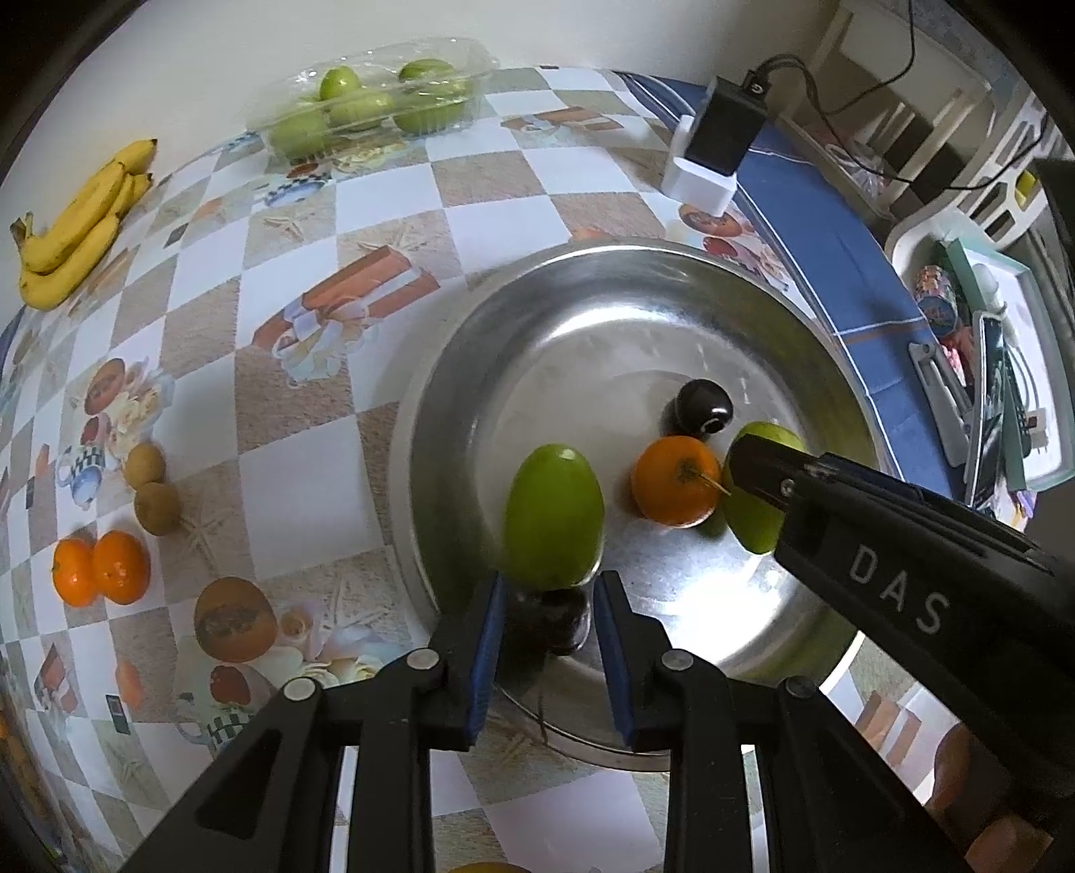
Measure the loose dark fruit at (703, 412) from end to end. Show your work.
Actual size ~ 2.6 cm
Opposite edges: (688, 381), (714, 433)
Size in the image = sqrt((714 - 688)**2 + (433 - 381)**2) = 58 px
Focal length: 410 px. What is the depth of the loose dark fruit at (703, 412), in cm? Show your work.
Distance = focal length * actual size / size in the image = 410 * 2.6 / 58 = 18.4 cm
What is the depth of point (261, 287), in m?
0.182
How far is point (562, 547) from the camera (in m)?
0.140
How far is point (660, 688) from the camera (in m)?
0.075
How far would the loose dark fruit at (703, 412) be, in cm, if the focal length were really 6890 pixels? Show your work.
Distance = focal length * actual size / size in the image = 6890 * 2.6 / 58 = 308.9 cm
